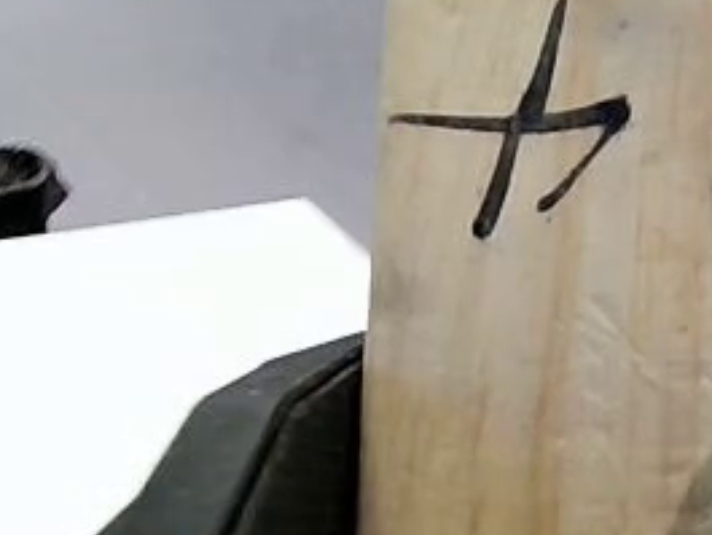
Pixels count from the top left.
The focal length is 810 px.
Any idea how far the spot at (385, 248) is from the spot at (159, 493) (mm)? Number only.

33

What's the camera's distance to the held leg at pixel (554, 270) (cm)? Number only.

8.2

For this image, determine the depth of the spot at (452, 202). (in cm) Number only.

8.7

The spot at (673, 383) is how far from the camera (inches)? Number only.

3.0

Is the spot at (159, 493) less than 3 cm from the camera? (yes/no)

no

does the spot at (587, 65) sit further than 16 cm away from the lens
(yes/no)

no

